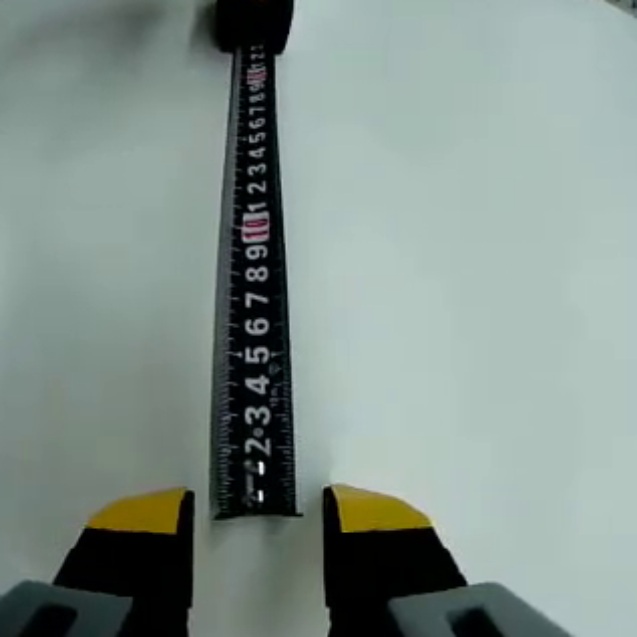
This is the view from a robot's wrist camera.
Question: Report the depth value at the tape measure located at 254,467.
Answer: 119 mm

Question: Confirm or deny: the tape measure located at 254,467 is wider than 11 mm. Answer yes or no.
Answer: yes

